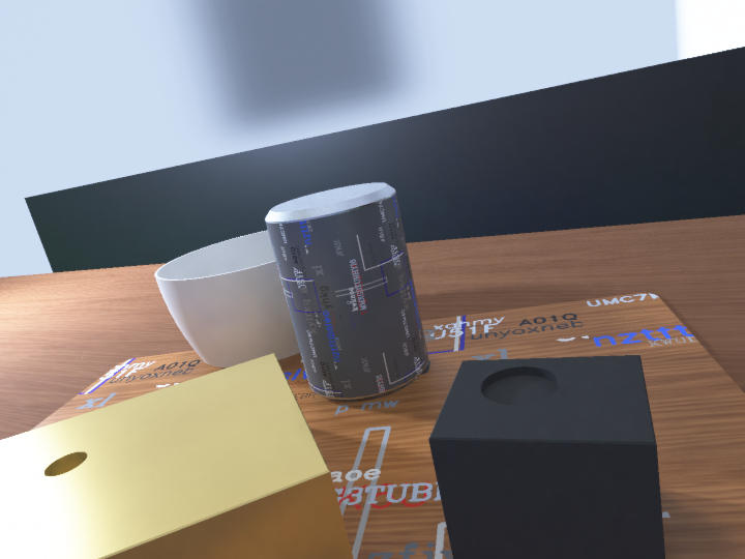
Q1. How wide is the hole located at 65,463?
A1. 1.6 cm

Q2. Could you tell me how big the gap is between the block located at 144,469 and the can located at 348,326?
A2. 2.3 cm

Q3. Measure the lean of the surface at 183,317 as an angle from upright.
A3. 9°

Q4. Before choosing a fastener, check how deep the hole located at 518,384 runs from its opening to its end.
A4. 0.3 cm

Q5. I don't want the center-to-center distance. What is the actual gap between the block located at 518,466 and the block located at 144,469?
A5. 3.4 cm

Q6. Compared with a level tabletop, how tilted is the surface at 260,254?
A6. 84°

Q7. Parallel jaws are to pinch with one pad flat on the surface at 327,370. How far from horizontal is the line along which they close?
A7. 0°

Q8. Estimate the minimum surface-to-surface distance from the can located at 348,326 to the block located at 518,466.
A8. 8.8 cm

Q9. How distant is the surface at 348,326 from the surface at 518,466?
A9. 14.7 cm

